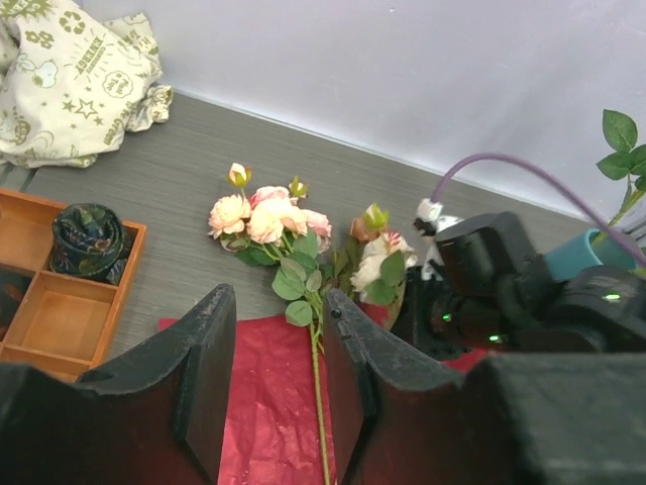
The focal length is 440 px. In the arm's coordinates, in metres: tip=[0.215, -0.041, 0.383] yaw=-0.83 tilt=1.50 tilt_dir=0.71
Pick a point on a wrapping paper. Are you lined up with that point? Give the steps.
Wrapping paper: at (271, 449)
Spot straight below the gripper: (169, 466)
Gap right in the image ≈ 0.105 m
Gap up in the image ≈ 0.022 m
Image right, in the arm's axes = (cos(yaw), sin(yaw)) = (cos(-0.83), sin(-0.83)) = (0.675, -0.738)
Image up, in the arm's axes = (-sin(yaw), cos(yaw)) = (0.738, 0.675)
Move = gap right × image right + gap up × image up = 0.105 × (0.675, -0.738) + 0.022 × (0.738, 0.675) = (0.087, -0.063) m
Goal = tip + move = (0.215, -0.041) + (0.087, -0.063) = (0.302, -0.104) m
Distance to move = √(0.087² + (-0.063)²) = 0.107 m
Lined up (within 0.02 m)? 0.107 ≥ 0.02, so no
